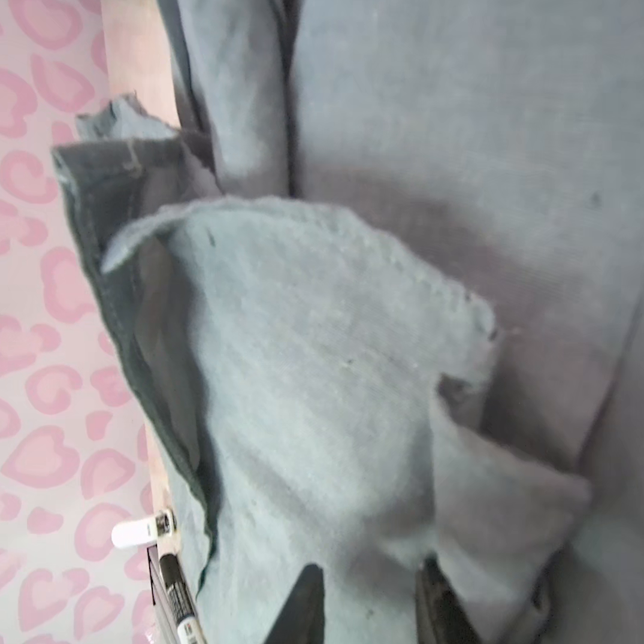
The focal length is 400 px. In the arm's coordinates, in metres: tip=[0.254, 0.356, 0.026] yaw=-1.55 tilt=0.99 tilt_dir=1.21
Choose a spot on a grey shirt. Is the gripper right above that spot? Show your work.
Grey shirt: at (481, 183)
Going straight down, the gripper lands at: (401, 569)
Gap right in the image ≈ 0.024 m
Gap up in the image ≈ 0.081 m
Image right, in the arm's axes = (cos(yaw), sin(yaw)) = (cos(-1.55), sin(-1.55)) = (0.021, -1.000)
Image up, in the arm's axes = (-sin(yaw), cos(yaw)) = (1.000, 0.021)
Move = gap right × image right + gap up × image up = 0.024 × (0.021, -1.000) + 0.081 × (1.000, 0.021) = (0.082, -0.022) m
Target = tip + move = (0.254, 0.356) + (0.082, -0.022) = (0.336, 0.334) m
Distance to move = √(0.082² + (-0.022)²) = 0.085 m
Lined up (within 0.02 m)? 0.085 ≥ 0.02, so no
